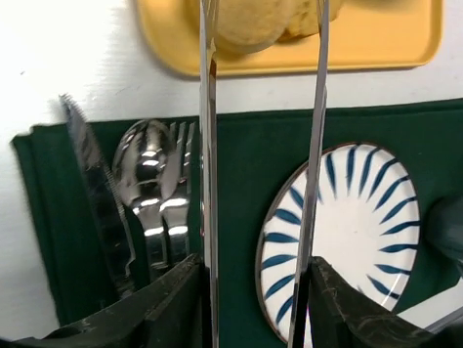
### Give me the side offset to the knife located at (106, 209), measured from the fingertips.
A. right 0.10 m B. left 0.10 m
B.

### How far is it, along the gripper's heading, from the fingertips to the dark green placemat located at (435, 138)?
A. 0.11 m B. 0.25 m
B.

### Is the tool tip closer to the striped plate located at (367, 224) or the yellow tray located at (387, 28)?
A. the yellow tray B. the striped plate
B.

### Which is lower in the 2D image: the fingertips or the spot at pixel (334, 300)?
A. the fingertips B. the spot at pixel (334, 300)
B.

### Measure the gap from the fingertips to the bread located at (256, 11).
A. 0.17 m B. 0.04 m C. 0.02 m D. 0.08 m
A.

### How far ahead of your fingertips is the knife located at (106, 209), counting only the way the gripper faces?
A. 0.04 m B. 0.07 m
B.

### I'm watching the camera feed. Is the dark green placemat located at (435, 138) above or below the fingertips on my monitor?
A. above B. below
A.

